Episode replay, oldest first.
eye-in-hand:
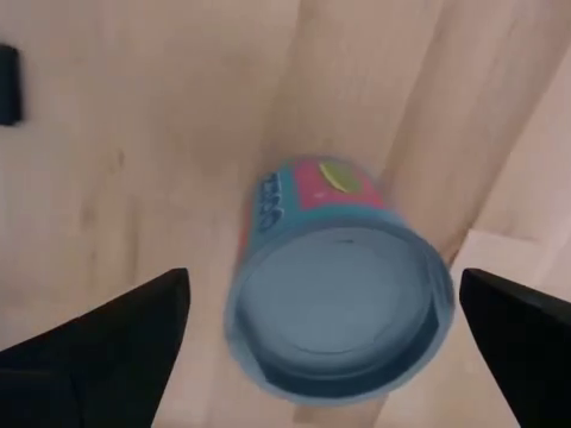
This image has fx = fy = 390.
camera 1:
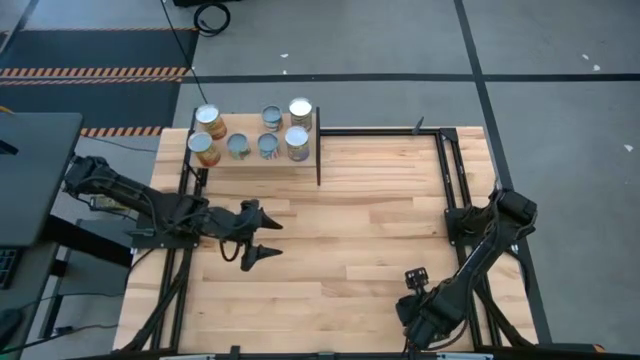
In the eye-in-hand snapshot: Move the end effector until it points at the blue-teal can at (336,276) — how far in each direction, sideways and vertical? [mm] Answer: 0 millimetres to the right / 3 millimetres up.
